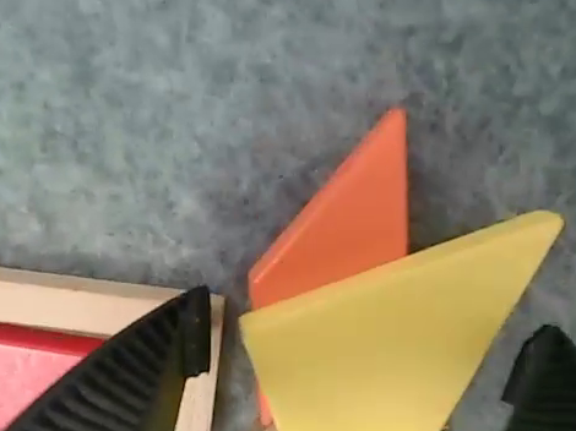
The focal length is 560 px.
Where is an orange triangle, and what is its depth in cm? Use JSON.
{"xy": [349, 230], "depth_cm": 12.0}
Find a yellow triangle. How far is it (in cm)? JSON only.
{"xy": [365, 360], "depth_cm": 11.7}
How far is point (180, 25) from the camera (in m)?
0.123
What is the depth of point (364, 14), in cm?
12.0
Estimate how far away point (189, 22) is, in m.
0.122
